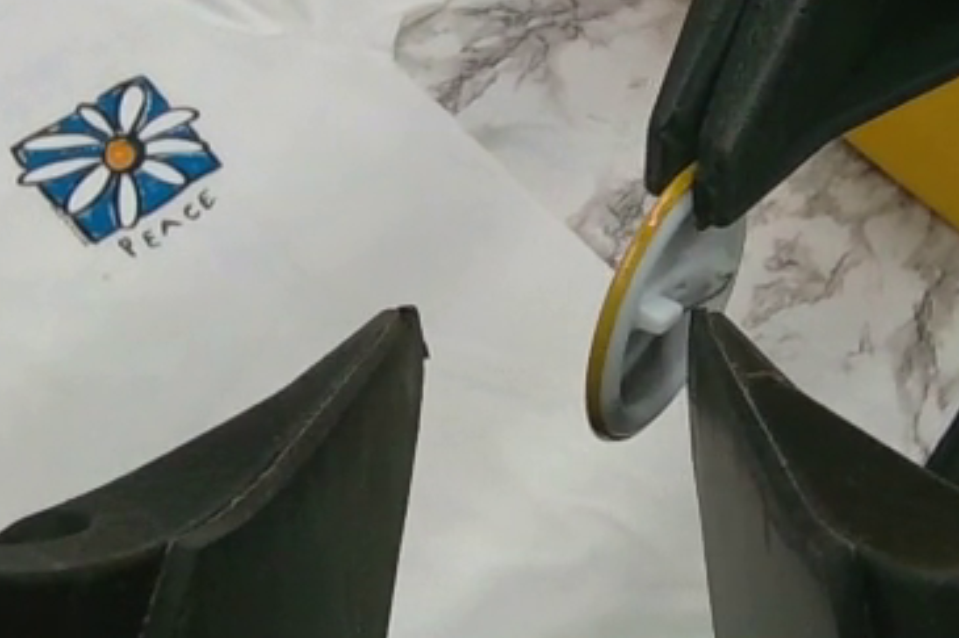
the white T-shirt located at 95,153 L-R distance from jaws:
Left by 23.6 cm.
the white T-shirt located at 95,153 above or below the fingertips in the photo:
Above.
